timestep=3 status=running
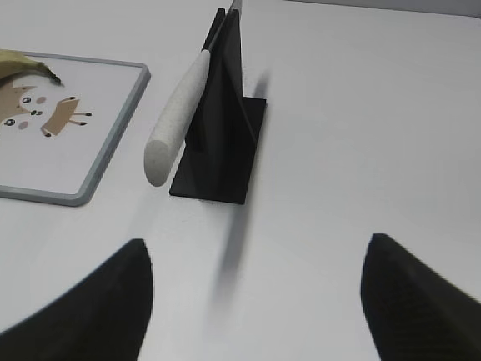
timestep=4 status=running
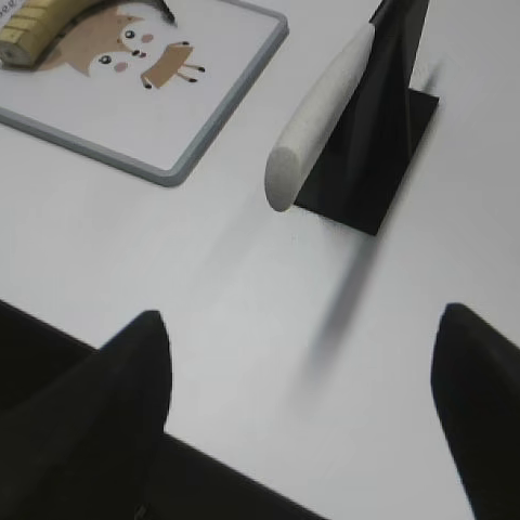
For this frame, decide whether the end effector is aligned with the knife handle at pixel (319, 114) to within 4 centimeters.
Yes.
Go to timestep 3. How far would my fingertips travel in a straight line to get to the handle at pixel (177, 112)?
About 19.5 centimeters from the handle at pixel (177, 112).
